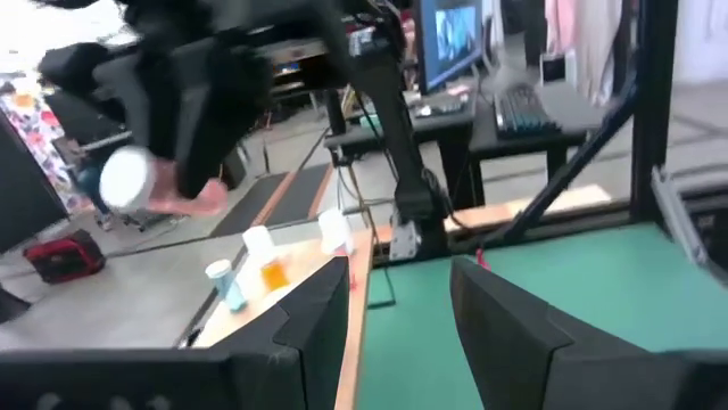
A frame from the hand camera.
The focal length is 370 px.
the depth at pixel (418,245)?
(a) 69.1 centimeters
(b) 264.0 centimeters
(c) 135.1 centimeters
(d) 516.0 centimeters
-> a
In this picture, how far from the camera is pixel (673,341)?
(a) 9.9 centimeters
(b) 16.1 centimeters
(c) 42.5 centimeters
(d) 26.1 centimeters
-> c
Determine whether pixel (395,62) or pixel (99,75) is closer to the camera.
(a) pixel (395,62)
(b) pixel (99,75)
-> b
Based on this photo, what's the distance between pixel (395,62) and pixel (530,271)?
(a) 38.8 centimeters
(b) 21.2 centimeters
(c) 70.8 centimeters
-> a
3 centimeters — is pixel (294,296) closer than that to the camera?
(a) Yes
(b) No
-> b
